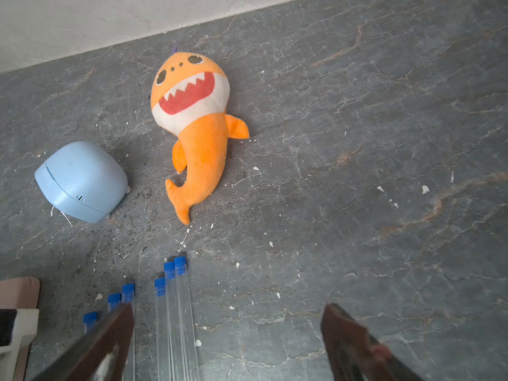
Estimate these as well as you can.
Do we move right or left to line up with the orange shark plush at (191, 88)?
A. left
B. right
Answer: A
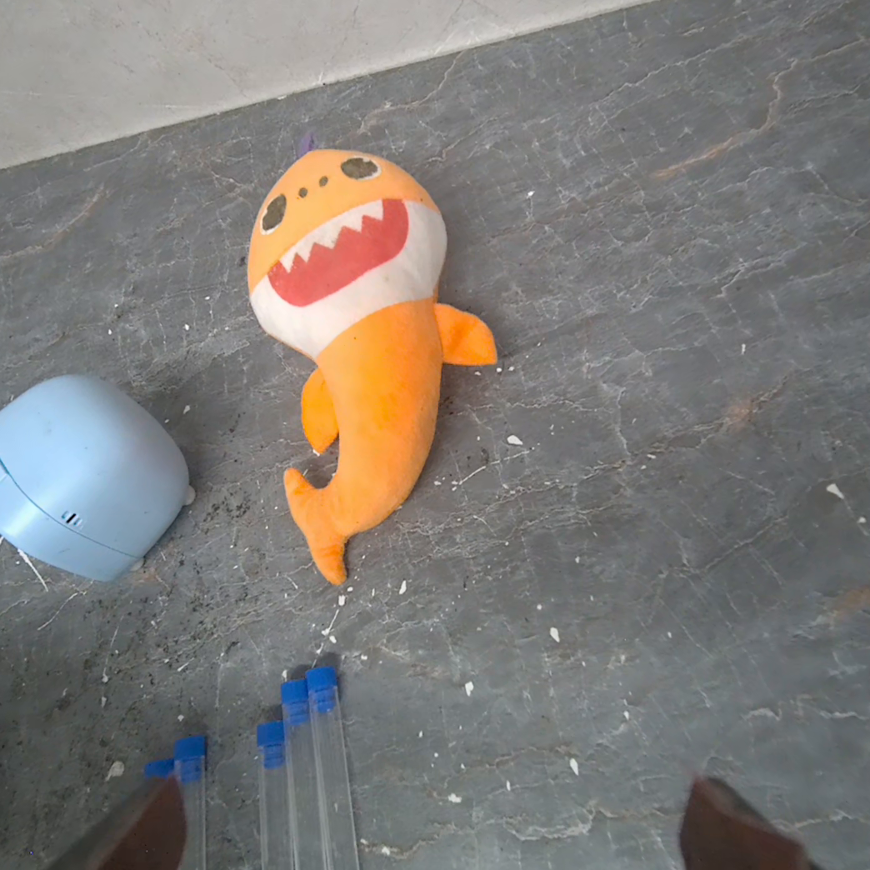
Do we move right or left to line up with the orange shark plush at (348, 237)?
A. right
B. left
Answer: B
